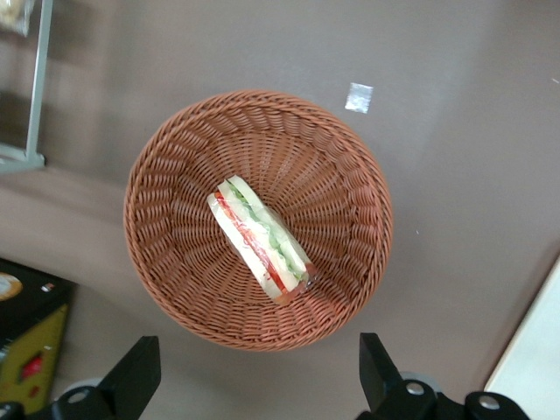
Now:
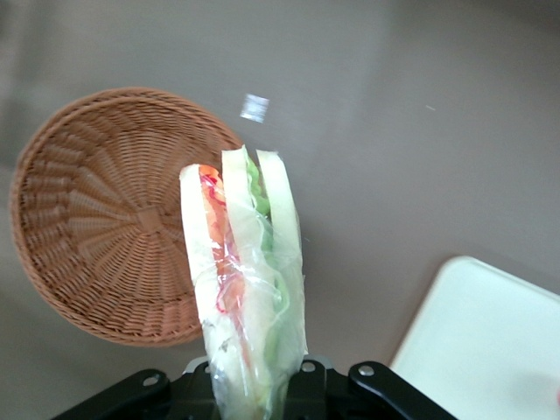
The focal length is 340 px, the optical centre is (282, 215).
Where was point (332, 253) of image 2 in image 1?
[443, 244]
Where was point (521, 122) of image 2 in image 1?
out of view
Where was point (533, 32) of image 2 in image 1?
out of view
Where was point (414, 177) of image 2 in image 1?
[534, 158]
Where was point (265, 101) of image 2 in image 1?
[370, 90]
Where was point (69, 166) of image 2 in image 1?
[171, 177]
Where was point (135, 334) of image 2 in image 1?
[256, 340]
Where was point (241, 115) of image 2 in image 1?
[346, 106]
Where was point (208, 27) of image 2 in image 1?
[306, 12]
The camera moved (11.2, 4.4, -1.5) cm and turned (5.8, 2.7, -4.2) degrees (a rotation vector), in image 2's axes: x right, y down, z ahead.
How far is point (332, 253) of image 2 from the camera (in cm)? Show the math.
Match in image 1: (443, 244)
Lens distortion: small
With the camera's turn undone = (443, 244) rotated by (-5.8, -2.7, 4.2) degrees = (422, 289)
Disparity in x = 422 - 332 = 90 px
Pixels from centre = 422 - 282 = 140 px
Depth = (focal length * move right - pixels from centre * move ahead) / disparity = (340 * 11.2 - 140 * (-1.5)) / 90 = (3808 - (-210)) / 90 = 4018 / 90 = 44.6 cm
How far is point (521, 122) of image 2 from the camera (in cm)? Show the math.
Match in image 1: out of view, so can't triangulate
Estimated depth: about 41.5 cm
